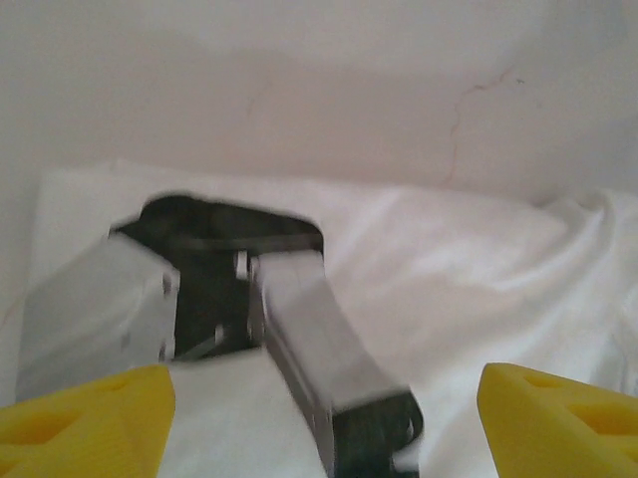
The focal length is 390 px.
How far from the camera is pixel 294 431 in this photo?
0.146m

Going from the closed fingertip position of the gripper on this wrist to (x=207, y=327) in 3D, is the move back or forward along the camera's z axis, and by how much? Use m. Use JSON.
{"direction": "forward", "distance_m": 0.046}

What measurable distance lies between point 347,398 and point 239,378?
0.139 feet

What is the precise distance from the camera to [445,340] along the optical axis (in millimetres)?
203

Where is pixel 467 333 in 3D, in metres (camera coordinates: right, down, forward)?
(0.079, 0.051, 0.209)

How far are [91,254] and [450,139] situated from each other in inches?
7.76

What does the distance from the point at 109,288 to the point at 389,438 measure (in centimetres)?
12.1

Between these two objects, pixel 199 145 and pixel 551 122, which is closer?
pixel 199 145

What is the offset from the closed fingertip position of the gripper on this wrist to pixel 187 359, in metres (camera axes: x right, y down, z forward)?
(-0.048, 0.008, 0.043)

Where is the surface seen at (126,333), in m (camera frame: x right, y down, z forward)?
(-0.067, 0.033, 0.135)

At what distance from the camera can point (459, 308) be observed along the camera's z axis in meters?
0.213

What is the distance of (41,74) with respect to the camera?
0.153 metres

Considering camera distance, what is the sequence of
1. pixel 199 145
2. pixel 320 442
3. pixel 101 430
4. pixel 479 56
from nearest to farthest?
pixel 101 430 < pixel 320 442 < pixel 199 145 < pixel 479 56

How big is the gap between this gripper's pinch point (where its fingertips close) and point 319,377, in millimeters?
62

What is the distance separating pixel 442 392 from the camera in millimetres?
189

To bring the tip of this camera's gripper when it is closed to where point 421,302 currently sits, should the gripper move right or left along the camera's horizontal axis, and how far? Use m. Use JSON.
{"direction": "right", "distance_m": 0.052}

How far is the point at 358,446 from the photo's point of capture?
0.149m

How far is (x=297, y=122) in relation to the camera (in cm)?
19.5

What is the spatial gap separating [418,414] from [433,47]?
0.209m

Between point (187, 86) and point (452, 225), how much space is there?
0.155 metres

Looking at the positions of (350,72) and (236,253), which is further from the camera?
(350,72)

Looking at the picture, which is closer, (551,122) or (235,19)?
(235,19)

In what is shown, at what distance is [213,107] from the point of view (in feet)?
0.587

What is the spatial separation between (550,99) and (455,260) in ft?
0.515

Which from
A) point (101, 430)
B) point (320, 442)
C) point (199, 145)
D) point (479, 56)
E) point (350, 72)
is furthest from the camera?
point (479, 56)

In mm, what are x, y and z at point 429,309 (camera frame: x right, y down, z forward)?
(58, 37, 207)

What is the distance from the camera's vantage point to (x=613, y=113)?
309 mm
